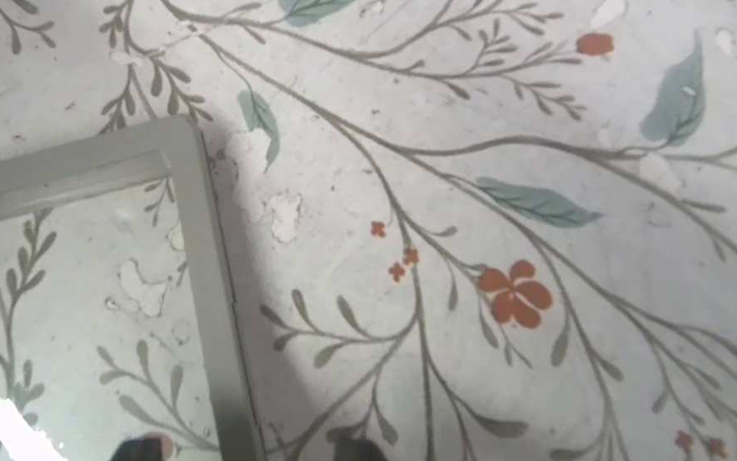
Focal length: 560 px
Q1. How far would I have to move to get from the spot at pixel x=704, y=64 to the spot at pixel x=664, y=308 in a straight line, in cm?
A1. Roughly 6.3 centimetres.

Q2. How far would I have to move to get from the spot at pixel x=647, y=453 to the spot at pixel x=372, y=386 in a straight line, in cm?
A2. Roughly 5.9 centimetres.

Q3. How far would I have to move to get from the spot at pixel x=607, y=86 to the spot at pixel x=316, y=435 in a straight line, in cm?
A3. Roughly 11.2 centimetres.

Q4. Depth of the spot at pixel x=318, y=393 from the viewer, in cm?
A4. Depth: 13.8 centimetres.

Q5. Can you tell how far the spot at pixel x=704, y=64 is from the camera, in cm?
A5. The camera is 16.7 centimetres from the spot at pixel x=704, y=64.

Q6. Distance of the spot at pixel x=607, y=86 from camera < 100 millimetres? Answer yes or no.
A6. no

